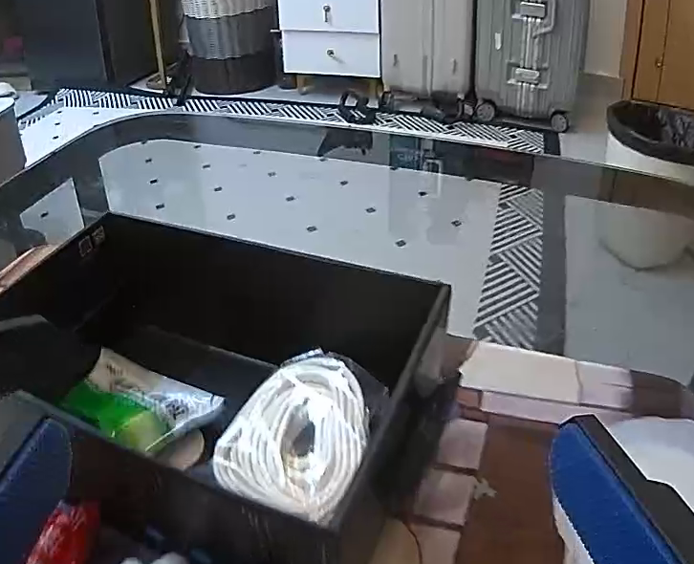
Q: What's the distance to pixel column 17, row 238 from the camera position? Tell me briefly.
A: Around 42.3 centimetres.
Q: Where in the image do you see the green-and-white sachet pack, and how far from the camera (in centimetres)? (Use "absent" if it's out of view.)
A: column 140, row 405, 24.9 centimetres
